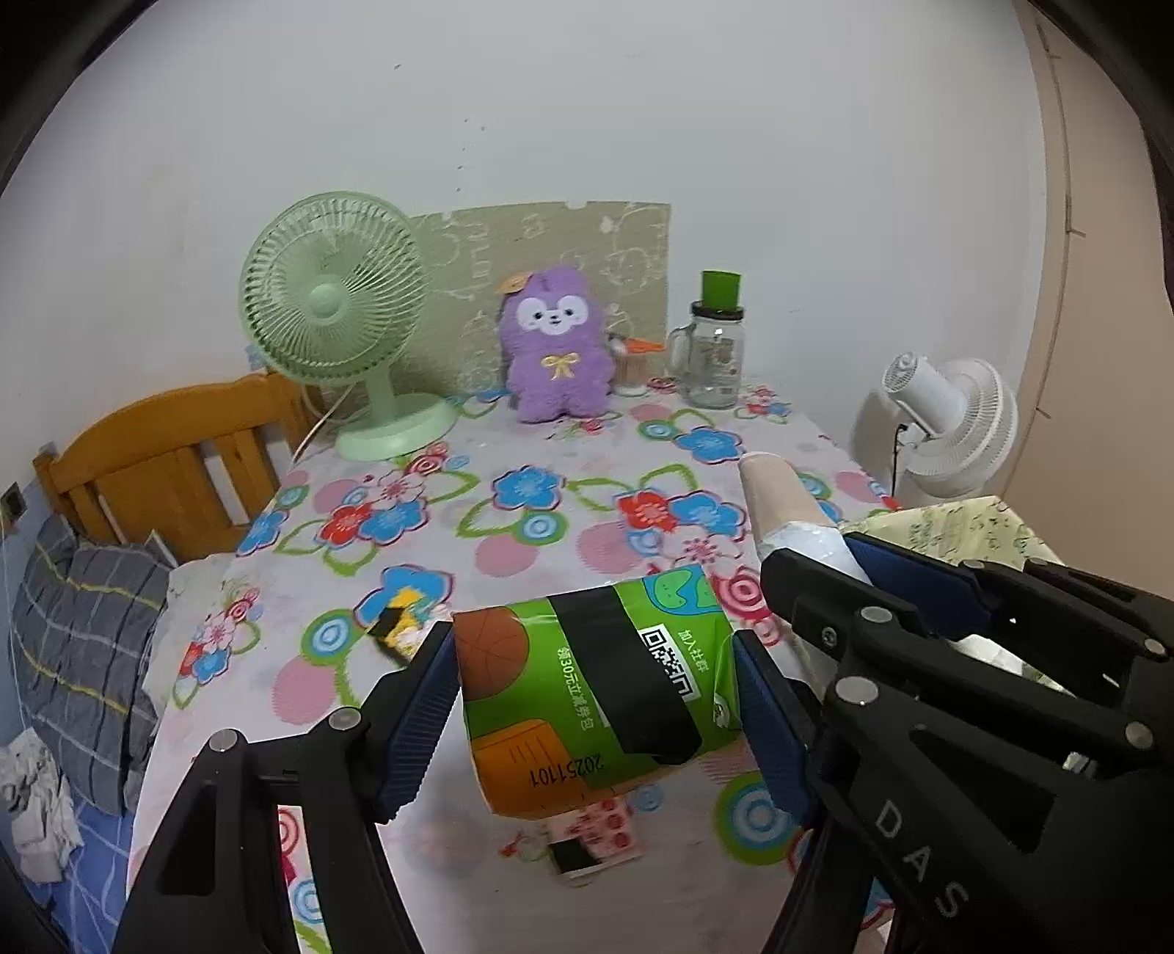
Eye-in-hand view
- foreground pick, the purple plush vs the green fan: the green fan
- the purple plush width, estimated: 5.1 in
